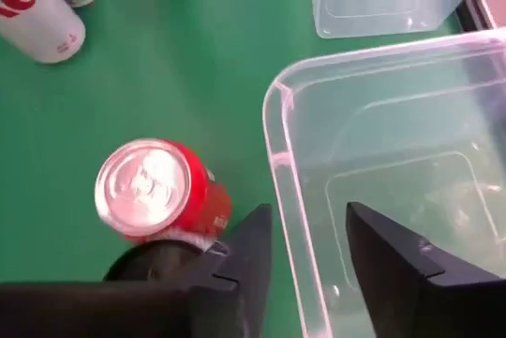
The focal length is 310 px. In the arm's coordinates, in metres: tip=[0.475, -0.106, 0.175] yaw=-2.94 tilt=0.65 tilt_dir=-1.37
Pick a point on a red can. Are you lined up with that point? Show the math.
Red can: pixel (161, 197)
Spot straight below the gripper: (311, 230)
Error right in the picture ≈ -0.084 m
Error up in the picture ≈ 0.020 m
Picture right, in the arm's axes = (cos(yaw), sin(yaw)) = (cos(-2.94), sin(-2.94)) = (-0.980, -0.200)
Picture up, in the arm's axes = (-sin(yaw), cos(yaw)) = (0.200, -0.980)
Move = error right × picture right + error up × picture up = -0.084 × (-0.980, -0.200) + 0.020 × (0.200, -0.980) = (0.086, -0.003) m
Target = tip + move = (0.475, -0.106) + (0.086, -0.003) = (0.561, -0.109) m
Distance to move = √(0.086² + (-0.003)²) = 0.086 m
Lined up (within 0.02 m)? 0.086 ≥ 0.02, so no
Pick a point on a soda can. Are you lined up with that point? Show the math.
Soda can: pixel (38, 23)
Spot straight below the gripper: (311, 230)
Error right in the picture ≈ -0.240 m
Error up in the picture ≈ 0.191 m
Picture right, in the arm's axes = (cos(yaw), sin(yaw)) = (cos(-2.94), sin(-2.94)) = (-0.980, -0.200)
Picture up, in the arm's axes = (-sin(yaw), cos(yaw)) = (0.200, -0.980)
Move = error right × picture right + error up × picture up = -0.240 × (-0.980, -0.200) + 0.191 × (0.200, -0.980) = (0.273, -0.139) m
Target = tip + move = (0.475, -0.106) + (0.273, -0.139) = (0.748, -0.245) m
Distance to move = √(0.273² + (-0.139)²) = 0.306 m
Lined up (within 0.02 m)? 0.306 ≥ 0.02, so no
